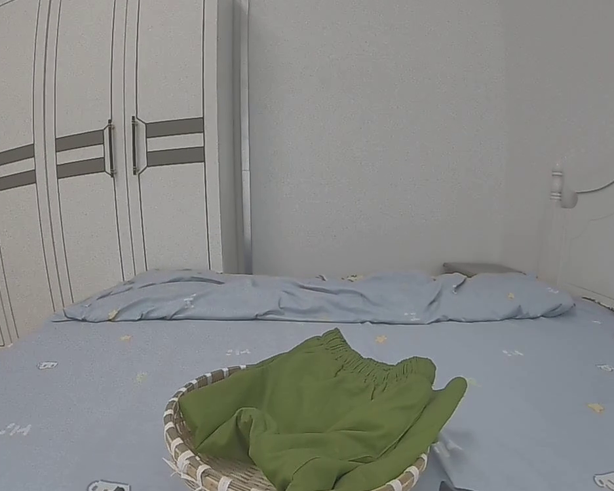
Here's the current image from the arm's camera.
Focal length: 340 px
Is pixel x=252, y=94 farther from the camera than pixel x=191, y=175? yes
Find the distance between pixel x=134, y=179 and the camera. 1.34m
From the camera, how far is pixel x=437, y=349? 0.70m
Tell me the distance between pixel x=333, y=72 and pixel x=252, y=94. 0.46m
